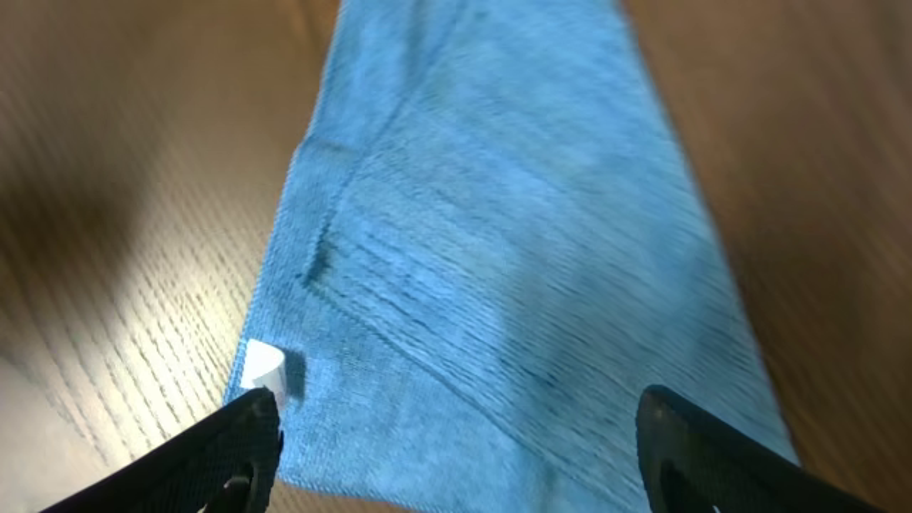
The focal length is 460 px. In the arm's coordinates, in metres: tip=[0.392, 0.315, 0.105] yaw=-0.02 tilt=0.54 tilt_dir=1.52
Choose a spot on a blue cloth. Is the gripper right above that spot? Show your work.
Blue cloth: at (495, 287)
Going straight down, the gripper lands at: (446, 361)
Offset right in the image ≈ 0.021 m
Offset up in the image ≈ 0.033 m
Image right, in the arm's axes = (cos(yaw), sin(yaw)) = (cos(-0.02), sin(-0.02)) = (1.000, -0.020)
Image up, in the arm's axes = (-sin(yaw), cos(yaw)) = (0.020, 1.000)
Move = offset right × image right + offset up × image up = 0.021 × (1.000, -0.020) + 0.033 × (0.020, 1.000) = (0.022, 0.033) m
New position = tip + move = (0.392, 0.315) + (0.022, 0.033) = (0.414, 0.348) m
Distance to move = √(0.022² + 0.033²) = 0.040 m
Lined up (within 0.02 m)? 0.040 ≥ 0.02, so no
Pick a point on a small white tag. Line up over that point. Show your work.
Small white tag: at (264, 358)
Going straight down, the gripper lands at: (446, 361)
Offset right in the image ≈ -0.081 m
Offset up in the image ≈ 0.000 m
Image right, in the arm's axes = (cos(yaw), sin(yaw)) = (cos(-0.02), sin(-0.02)) = (1.000, -0.020)
Image up, in the arm's axes = (-sin(yaw), cos(yaw)) = (0.020, 1.000)
Move = offset right × image right + offset up × image up = -0.081 × (1.000, -0.020) + 0.000 × (0.020, 1.000) = (-0.081, 0.002) m
New position = tip + move = (0.392, 0.315) + (-0.081, 0.002) = (0.311, 0.317) m
Distance to move = √((-0.081)² + 0.002²) = 0.081 m
Lined up before the move (within 0.02 m)? 0.081 ≥ 0.02, so no
